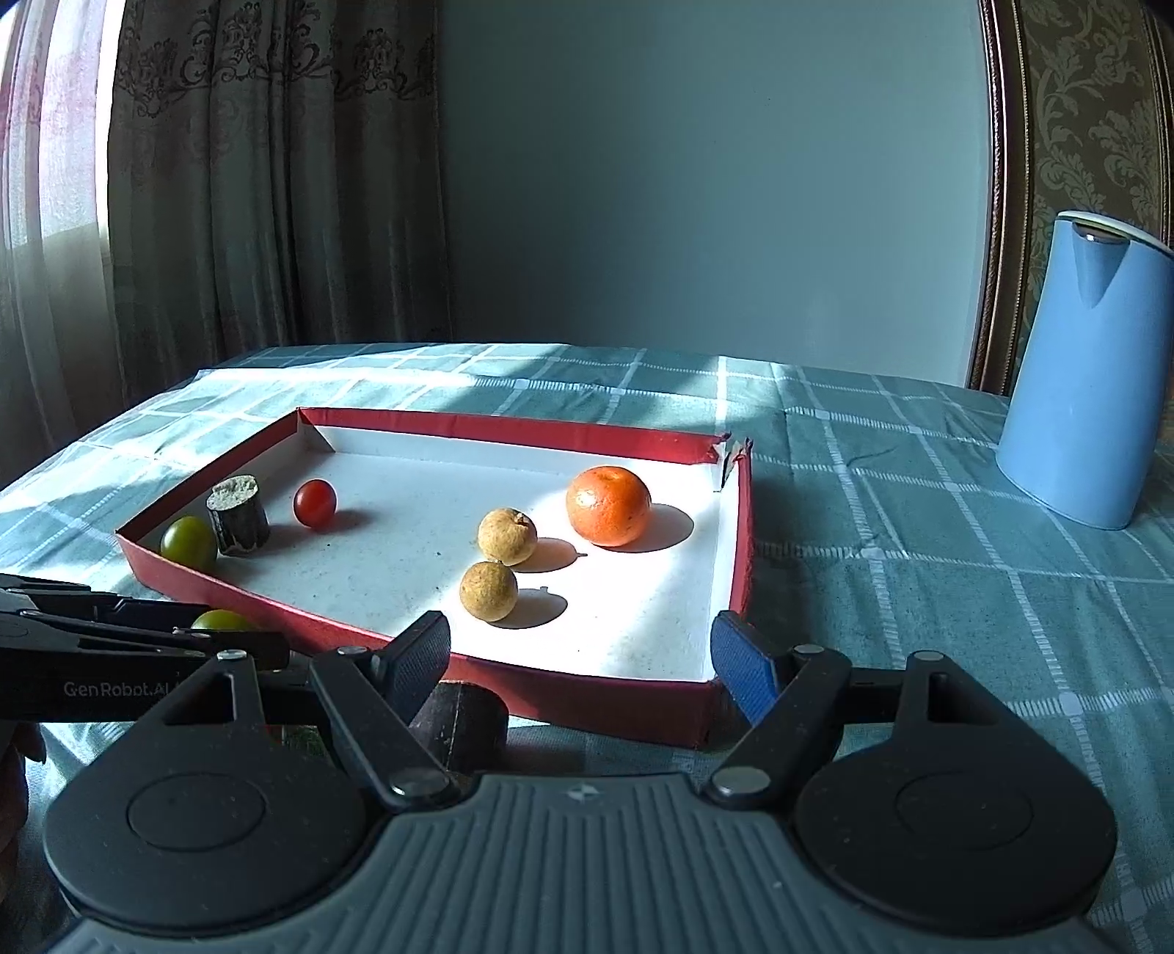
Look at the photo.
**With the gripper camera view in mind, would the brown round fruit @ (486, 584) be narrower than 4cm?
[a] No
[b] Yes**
b

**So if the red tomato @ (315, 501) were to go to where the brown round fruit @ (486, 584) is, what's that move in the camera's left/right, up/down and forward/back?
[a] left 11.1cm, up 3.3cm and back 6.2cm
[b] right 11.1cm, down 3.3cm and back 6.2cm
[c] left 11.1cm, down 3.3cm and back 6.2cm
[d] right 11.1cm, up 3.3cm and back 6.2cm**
b

